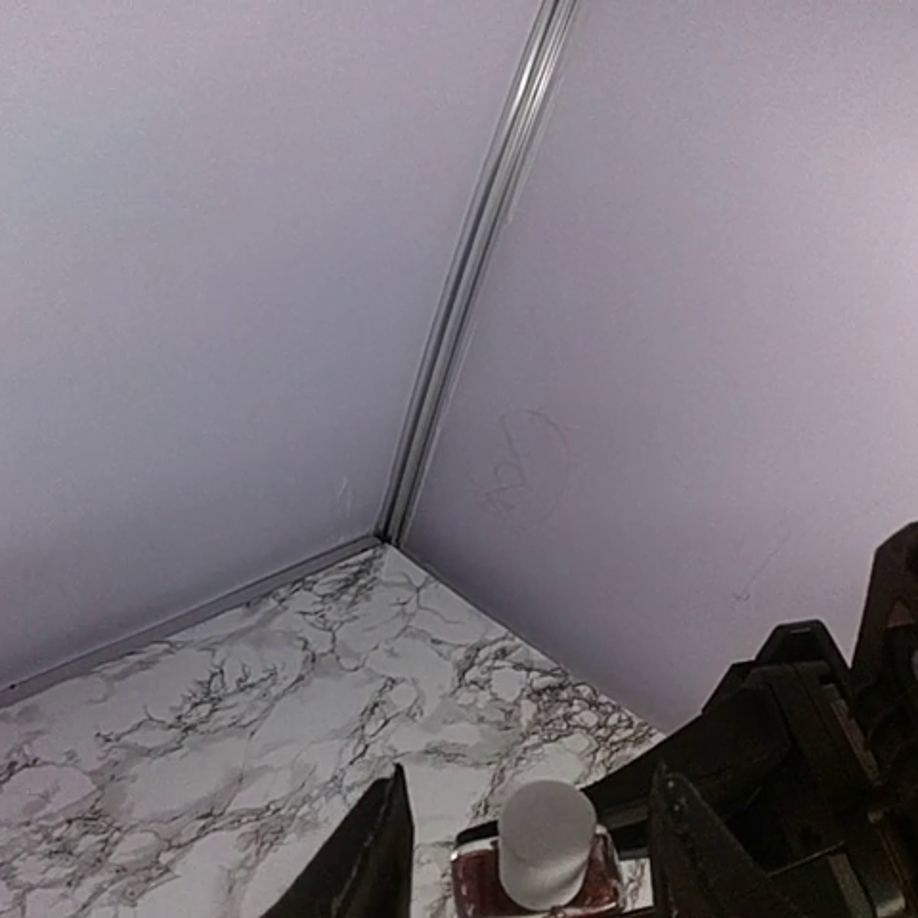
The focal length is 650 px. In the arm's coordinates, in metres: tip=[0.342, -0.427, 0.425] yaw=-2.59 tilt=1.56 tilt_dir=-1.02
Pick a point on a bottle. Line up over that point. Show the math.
Bottle: at (547, 861)
Where the gripper would land: (530, 807)
Error right in the picture: about 0.004 m
Error up in the picture: about -0.008 m
Picture right, in the arm's axes = (cos(yaw), sin(yaw)) = (cos(-2.59), sin(-2.59)) = (-0.852, -0.524)
Picture up, in the arm's axes = (-sin(yaw), cos(yaw)) = (0.524, -0.852)
Move = error right * picture right + error up * picture up = 0.004 * (-0.852, -0.524) + (-0.008) * (0.524, -0.852) = (-0.008, 0.005) m
Target = tip + move = (0.342, -0.427) + (-0.008, 0.005) = (0.334, -0.422) m
Distance to move = sqrt((-0.008)^2 + 0.005^2) = 0.009 m
Lined up before moving (within 0.02 m)? 0.009 < 0.02, so yes
